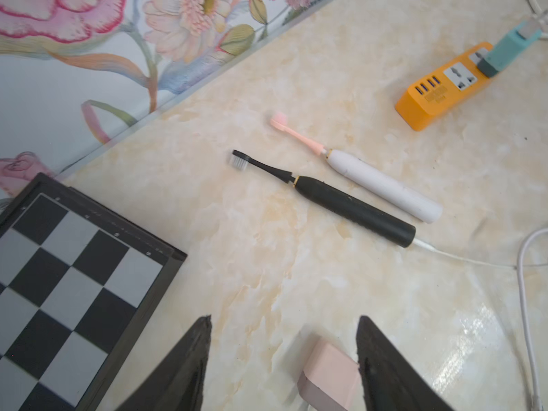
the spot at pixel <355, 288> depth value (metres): 0.239
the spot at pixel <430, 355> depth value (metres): 0.221
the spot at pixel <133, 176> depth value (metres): 0.277
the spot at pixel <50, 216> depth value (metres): 0.225
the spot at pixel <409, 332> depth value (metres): 0.227
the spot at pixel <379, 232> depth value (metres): 0.241
